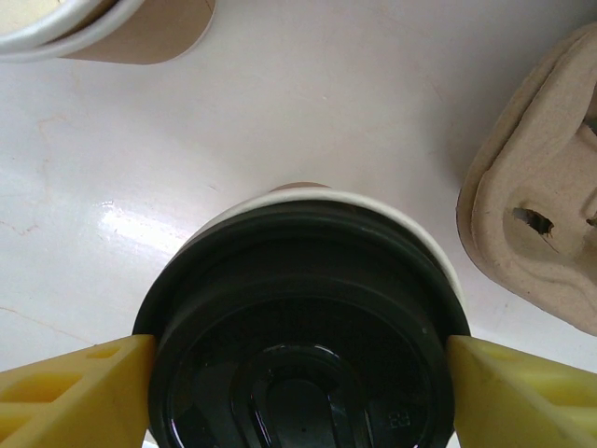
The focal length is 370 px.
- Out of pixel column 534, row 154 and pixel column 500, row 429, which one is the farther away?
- pixel column 534, row 154
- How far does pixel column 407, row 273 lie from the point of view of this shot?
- 0.086 metres
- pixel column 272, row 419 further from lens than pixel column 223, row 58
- no
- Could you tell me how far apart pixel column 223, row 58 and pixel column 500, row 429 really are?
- 0.167 metres
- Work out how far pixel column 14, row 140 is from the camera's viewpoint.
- 0.177 metres
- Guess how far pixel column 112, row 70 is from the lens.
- 0.168 metres
